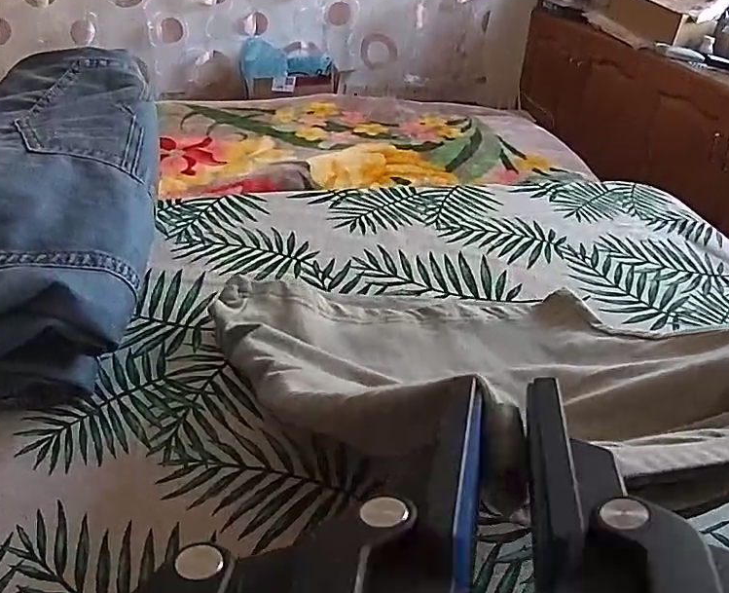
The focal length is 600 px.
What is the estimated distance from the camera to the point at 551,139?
1.453 meters

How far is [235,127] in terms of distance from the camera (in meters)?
1.289

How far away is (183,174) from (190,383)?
83.8cm

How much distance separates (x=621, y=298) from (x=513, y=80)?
2.099 m

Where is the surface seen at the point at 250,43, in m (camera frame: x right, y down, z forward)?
(-0.429, -0.857, 1.952)

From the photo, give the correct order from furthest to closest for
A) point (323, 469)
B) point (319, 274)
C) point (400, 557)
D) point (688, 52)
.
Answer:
1. point (688, 52)
2. point (319, 274)
3. point (323, 469)
4. point (400, 557)

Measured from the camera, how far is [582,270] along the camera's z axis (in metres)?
0.438

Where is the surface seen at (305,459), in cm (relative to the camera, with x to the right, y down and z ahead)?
(-3.1, 7.8, 28.7)

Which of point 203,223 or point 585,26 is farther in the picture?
point 585,26

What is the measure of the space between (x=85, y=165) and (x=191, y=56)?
5.961 ft

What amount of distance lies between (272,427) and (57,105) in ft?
0.880

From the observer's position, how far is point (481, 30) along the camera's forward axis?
211.2cm

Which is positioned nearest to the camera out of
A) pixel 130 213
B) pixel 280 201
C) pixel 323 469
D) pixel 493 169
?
pixel 323 469

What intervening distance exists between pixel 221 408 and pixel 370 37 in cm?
198.7

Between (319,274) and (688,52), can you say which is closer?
(319,274)

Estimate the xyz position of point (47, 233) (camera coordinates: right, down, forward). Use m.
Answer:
(-0.167, -0.029, 0.282)

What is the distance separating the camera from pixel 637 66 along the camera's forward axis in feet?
5.416

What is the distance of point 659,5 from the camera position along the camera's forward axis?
5.211 ft

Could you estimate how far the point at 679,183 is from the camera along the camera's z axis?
1579mm

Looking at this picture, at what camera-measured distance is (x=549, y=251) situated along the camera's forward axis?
457 mm

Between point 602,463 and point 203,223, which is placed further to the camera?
point 203,223

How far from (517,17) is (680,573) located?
94.71 inches

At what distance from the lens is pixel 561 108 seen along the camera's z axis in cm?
205.6
